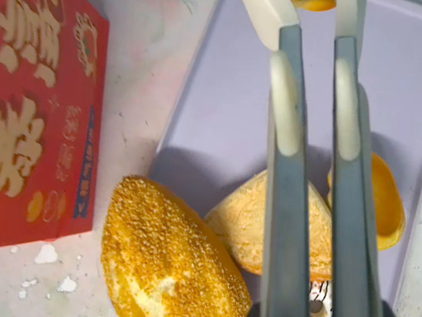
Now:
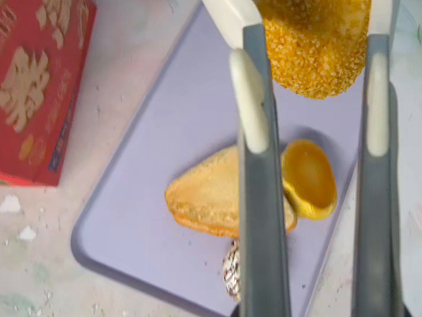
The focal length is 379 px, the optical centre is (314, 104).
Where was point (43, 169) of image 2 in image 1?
[67, 220]
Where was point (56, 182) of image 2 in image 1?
[89, 226]
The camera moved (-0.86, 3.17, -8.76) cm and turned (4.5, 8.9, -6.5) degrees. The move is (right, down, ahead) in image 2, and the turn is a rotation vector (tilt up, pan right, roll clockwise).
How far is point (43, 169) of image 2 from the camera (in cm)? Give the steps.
Same point in image 1: (67, 220)
Lens distortion: small, but non-square pixels can throw off triangulation
Depth ~ 37.5 cm
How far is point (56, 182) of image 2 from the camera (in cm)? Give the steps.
Same point in image 1: (89, 226)
Lens distortion: small, but non-square pixels can throw off triangulation
Depth ~ 41.3 cm
